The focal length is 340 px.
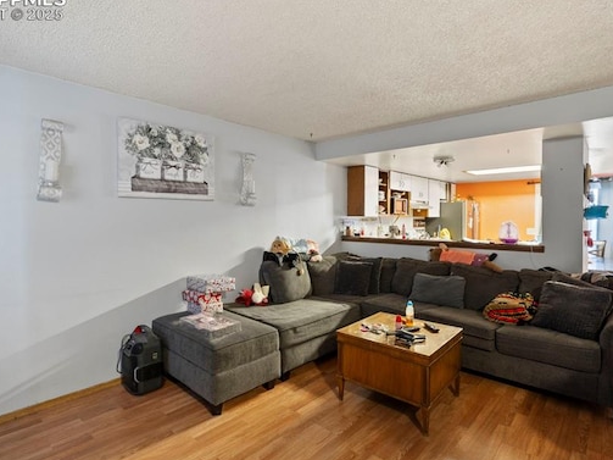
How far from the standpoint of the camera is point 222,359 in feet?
7.87

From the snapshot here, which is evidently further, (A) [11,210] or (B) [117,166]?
(B) [117,166]

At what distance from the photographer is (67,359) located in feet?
8.53

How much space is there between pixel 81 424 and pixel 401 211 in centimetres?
515

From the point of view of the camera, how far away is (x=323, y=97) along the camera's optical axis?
9.74 ft

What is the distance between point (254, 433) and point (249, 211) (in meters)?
2.30

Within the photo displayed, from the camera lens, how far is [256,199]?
3946 mm

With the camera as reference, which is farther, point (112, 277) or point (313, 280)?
point (313, 280)

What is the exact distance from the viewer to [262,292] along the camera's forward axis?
360 centimetres

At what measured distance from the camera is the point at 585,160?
12.1ft

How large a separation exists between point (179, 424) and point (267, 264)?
70.5 inches

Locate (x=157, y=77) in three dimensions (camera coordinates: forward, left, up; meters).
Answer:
(2.55, 1.09, 1.12)

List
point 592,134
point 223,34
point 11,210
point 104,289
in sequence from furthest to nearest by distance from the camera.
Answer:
point 592,134
point 104,289
point 11,210
point 223,34

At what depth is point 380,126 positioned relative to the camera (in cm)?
394

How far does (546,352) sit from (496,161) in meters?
3.07

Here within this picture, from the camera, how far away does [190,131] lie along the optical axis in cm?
333

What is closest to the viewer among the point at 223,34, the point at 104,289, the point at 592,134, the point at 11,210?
the point at 223,34

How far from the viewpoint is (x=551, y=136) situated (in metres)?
3.39

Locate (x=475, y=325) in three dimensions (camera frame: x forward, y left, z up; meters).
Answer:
(2.95, -1.45, -0.82)

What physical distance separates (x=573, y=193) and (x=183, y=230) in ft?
12.4

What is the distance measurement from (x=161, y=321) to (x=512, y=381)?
298 cm

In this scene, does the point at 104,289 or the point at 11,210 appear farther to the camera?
the point at 104,289

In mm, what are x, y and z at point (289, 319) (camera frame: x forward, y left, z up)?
(3033, 152, -792)
